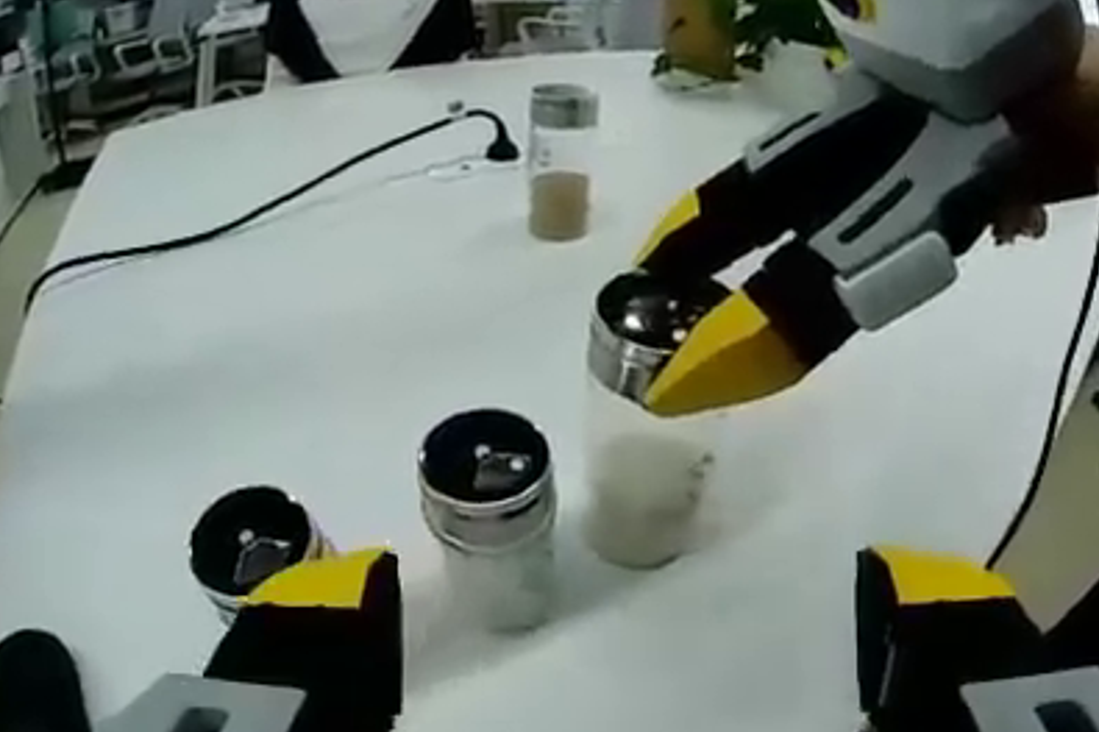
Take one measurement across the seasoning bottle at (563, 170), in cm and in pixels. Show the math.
Actual span ≈ 12.8 cm
Opposite edges: (563, 84), (563, 240)
Span in pixels = 240 - 84 = 156 px
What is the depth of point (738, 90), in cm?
110.9
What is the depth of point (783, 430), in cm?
32.2
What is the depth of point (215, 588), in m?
0.114
